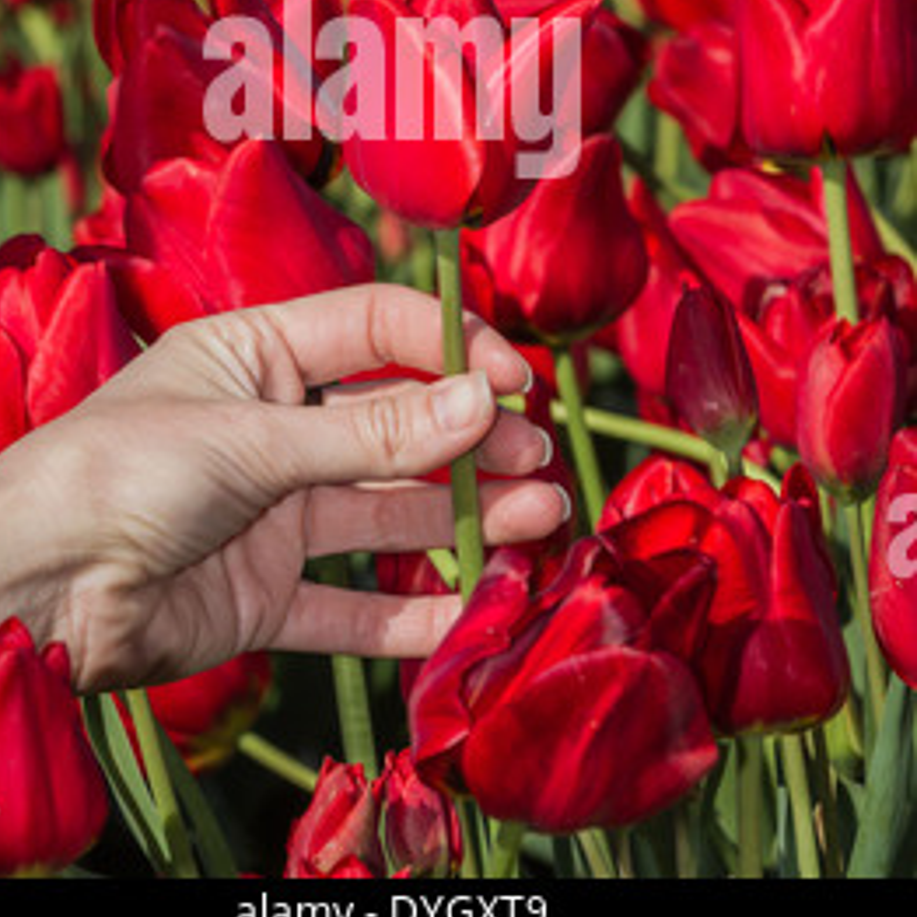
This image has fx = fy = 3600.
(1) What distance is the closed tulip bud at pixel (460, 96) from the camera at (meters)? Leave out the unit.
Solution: 0.92
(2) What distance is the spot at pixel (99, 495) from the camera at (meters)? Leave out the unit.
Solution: 0.98
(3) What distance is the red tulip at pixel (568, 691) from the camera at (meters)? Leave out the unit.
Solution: 0.85
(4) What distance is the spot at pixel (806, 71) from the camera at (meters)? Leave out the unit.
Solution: 1.05
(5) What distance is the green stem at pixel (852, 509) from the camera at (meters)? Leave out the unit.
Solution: 1.04
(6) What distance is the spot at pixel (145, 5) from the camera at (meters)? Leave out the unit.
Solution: 1.02
